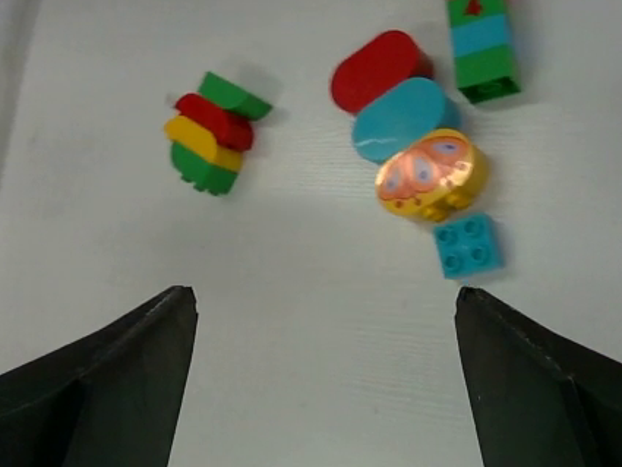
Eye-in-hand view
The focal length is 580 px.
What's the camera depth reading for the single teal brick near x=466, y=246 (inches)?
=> 12.9
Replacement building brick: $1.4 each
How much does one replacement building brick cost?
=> One replacement building brick costs $1.4.
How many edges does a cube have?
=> Twelve edges
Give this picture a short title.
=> Toy blocks on a white surface
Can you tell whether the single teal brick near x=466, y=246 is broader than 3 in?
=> No
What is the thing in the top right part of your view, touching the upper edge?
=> A green and blue block stack
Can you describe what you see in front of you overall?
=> I see a pale, whitish surface with several colourful toy building blocks grouped towards the top of the view. There is a small stack on the left and a line of pieces on the right, in red, yellow, green and blue. Two dark gripper fingers reach in from the bottom corners.
